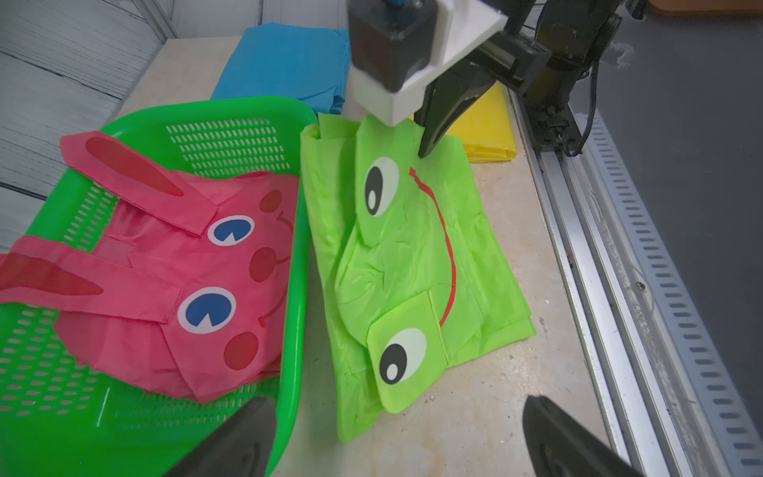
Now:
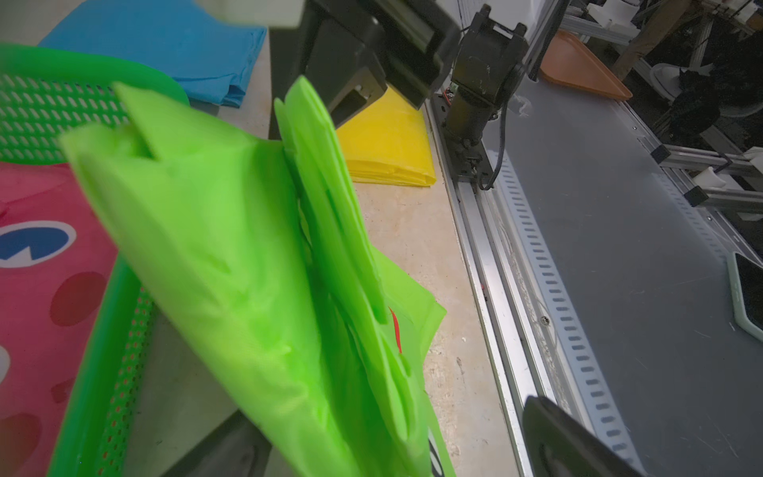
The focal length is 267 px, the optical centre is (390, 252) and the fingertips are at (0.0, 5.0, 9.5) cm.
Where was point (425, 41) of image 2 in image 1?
[509, 65]
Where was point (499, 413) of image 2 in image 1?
[583, 368]
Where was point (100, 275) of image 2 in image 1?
[271, 249]
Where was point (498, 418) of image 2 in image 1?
[582, 373]
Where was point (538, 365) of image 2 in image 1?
[629, 329]
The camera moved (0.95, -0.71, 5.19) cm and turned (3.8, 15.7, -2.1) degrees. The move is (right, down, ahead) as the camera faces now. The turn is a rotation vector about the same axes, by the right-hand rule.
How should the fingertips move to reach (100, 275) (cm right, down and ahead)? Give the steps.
Match in image 1: (271, 249)
Lens distortion: small
With the camera's turn undone = (271, 249) rotated by (-3.8, -15.7, 2.1) degrees = (168, 261)
Disparity in x = 168 - 100 = 68 px
Pixels from centre = 168 - 390 = -222 px
Depth = (focal length × move right - pixels from centre × move ahead) / disparity = (267 × 0.95 - (-222) × 5.19) / 68 = (253.65 - (-1152.18)) / 68 = 1405.83 / 68 = 20.7 cm
Right of the camera ≈ -22.6 cm
Down from the camera ≈ 1.6 cm
Offset = (right, down, depth) - fingertips = (-22.6, 1.6, 20.7) - (0.0, 5.0, 9.5) = (-22.6, -3.4, 11.2) cm
Would the fingertips close on that exact spot? no
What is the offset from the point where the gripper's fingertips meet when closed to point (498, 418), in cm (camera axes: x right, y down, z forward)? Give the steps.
Match in image 1: (582, 373)
Lens distortion: small
With the camera's turn undone = (582, 373) rotated by (-3.8, -15.7, 2.1) degrees = (487, 382)
Disparity in y = 382 - 418 = -36 px
Pixels from centre = 382 - 252 = 130 px
Depth = (focal length × move down - pixels from centre × move ahead) / disparity = (267 × (-0.71) - 130 × 5.19) / (-36) = (-189.57 - 674.7) / (-36) = -864.27 / (-36) = 24.0 cm
Right of the camera ≈ 9.6 cm
Down from the camera ≈ 13.9 cm
Offset = (right, down, depth) - fingertips = (9.6, 13.9, 24.0) - (0.0, 5.0, 9.5) = (9.6, 8.9, 14.5) cm
Would the fingertips close on that exact spot? no
